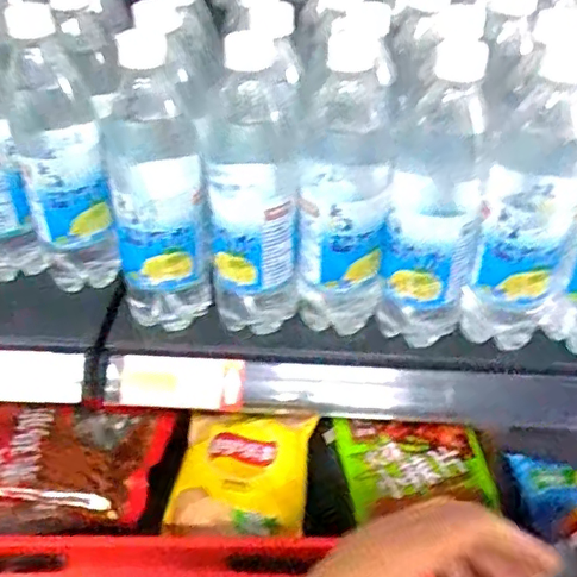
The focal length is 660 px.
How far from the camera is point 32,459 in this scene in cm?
79.2

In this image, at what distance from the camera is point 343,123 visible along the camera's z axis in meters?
0.455

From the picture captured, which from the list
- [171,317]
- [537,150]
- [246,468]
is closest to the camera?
[537,150]

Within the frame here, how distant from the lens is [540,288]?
490 mm

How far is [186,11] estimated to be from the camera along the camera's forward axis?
530 mm

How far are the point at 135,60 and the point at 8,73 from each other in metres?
0.105

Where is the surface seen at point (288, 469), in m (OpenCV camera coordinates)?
(0.000, 0.207, 0.764)

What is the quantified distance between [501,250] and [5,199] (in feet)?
1.269

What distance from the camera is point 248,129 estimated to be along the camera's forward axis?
1.509 feet

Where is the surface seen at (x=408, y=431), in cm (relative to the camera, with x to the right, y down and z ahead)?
(15.1, 18.0, 84.1)

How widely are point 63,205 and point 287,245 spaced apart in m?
0.182

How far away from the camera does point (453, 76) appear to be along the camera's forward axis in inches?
16.20

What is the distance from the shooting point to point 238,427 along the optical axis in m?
0.800

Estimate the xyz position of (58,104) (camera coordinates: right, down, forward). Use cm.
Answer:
(-18.9, -15.1, 54.2)

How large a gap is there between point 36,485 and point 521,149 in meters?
0.641

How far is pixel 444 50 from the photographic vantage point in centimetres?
40.7

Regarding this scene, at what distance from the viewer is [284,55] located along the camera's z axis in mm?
478

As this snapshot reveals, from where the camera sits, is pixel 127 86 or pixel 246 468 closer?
pixel 127 86

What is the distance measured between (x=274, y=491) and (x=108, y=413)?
0.251 m

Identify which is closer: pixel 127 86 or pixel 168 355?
pixel 127 86

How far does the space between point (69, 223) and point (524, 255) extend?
35.1 cm

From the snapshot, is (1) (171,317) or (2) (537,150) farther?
(1) (171,317)

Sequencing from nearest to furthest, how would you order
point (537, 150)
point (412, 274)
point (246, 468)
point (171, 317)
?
point (537, 150)
point (412, 274)
point (171, 317)
point (246, 468)
